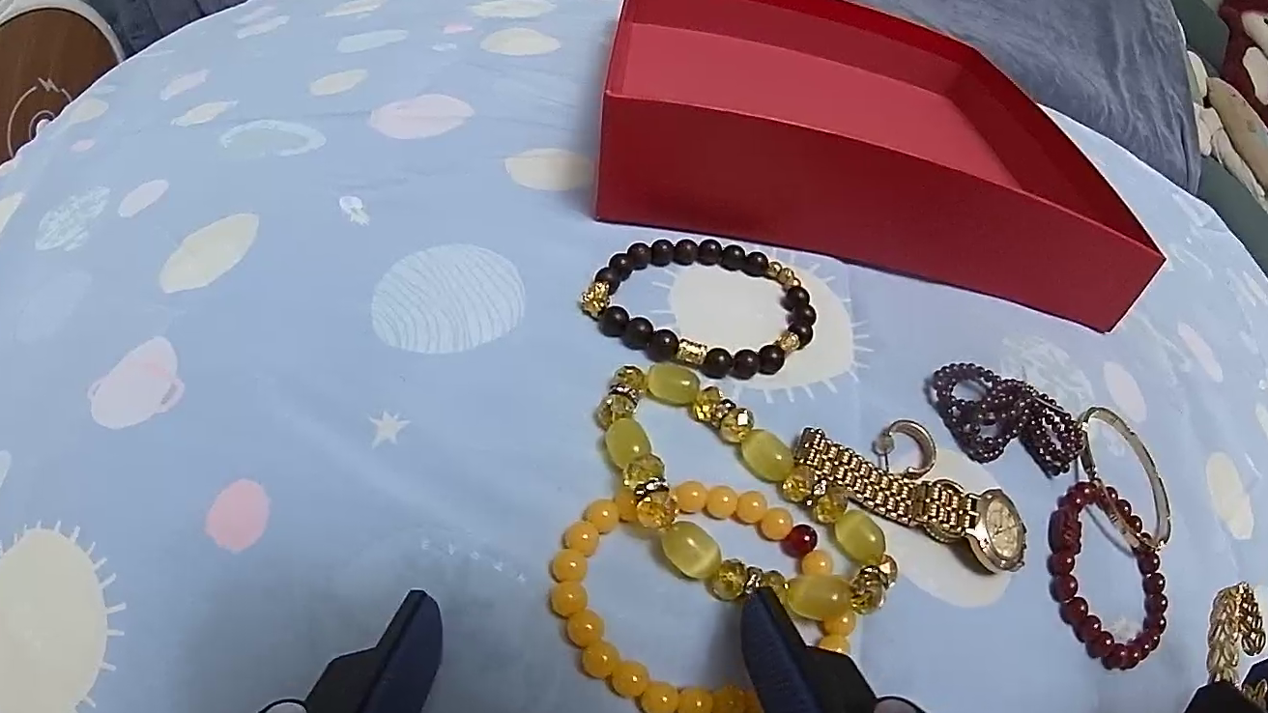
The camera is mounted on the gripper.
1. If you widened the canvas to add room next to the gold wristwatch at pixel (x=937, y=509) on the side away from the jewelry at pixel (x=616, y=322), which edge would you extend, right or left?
right
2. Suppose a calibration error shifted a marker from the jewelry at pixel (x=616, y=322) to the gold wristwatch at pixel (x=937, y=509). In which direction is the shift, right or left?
right
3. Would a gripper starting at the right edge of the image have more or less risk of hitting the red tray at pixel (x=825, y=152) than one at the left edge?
more
